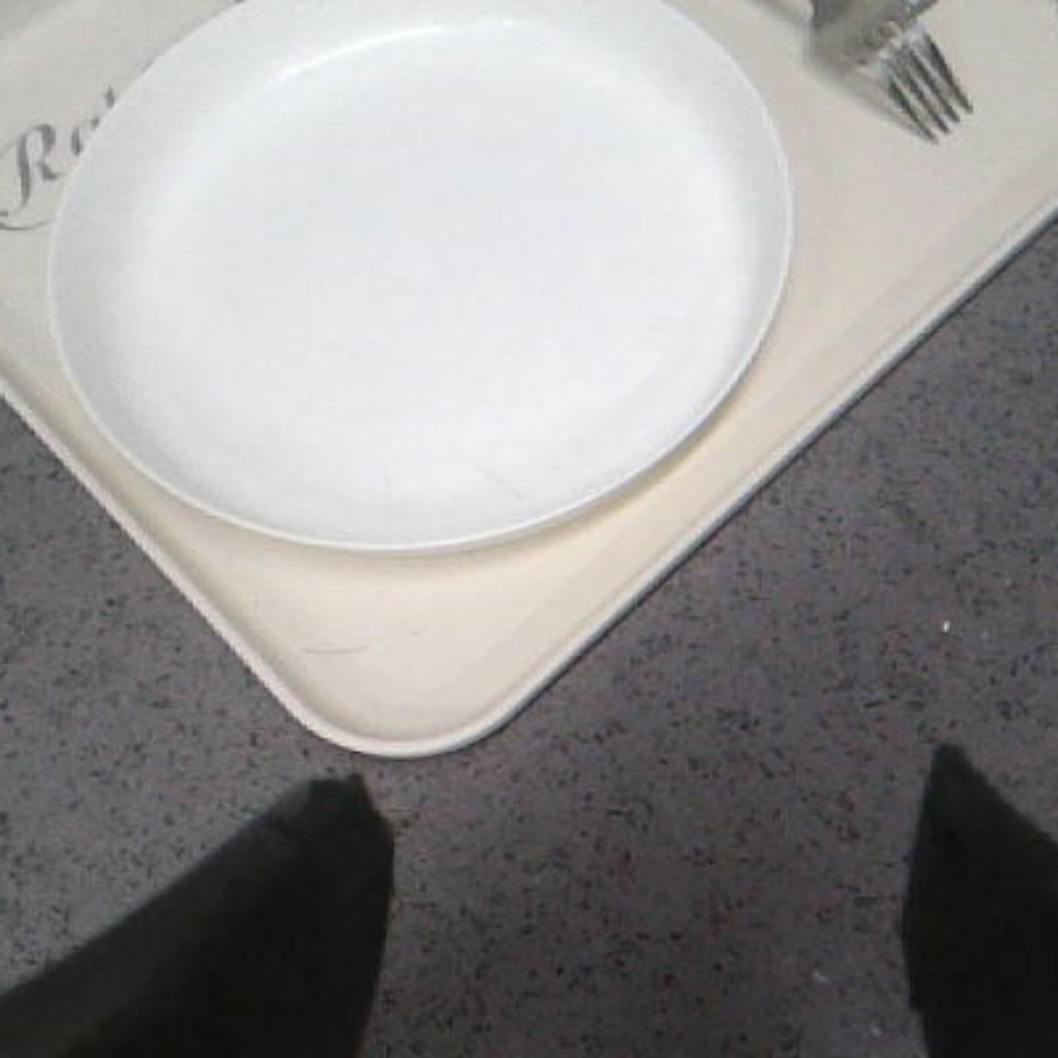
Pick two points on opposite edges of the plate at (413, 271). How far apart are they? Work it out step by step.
Physical size ≈ 18.2 cm
Opposite edges: (48, 275), (784, 275)
Apparent size = 784 - 48 = 736 px
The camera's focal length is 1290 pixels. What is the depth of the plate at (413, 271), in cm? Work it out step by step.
Distance from the camera = focal length · physical size / apparent size = 1290 · 18.2 / 736 = 31.9 cm
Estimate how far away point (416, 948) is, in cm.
26.8
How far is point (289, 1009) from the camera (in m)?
0.097
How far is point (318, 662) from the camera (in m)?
0.295
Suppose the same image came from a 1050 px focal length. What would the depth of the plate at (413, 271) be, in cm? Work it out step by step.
Distance from the camera = focal length · physical size / apparent size = 1050 · 18.2 / 736 = 26.0 cm
